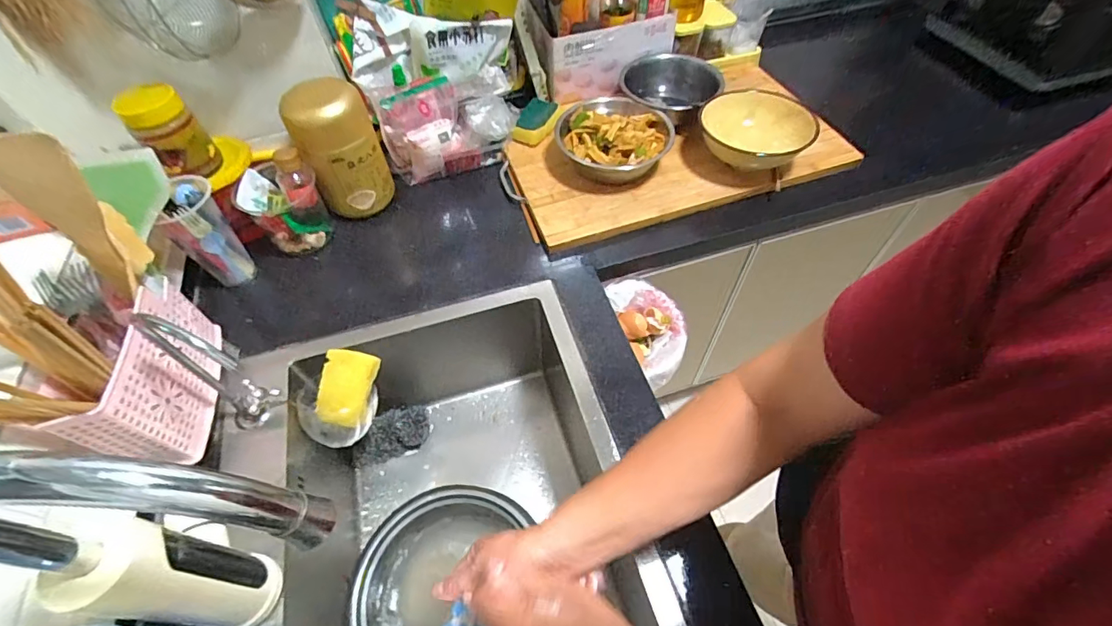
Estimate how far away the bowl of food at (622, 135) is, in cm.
79.7
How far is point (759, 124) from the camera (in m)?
0.758
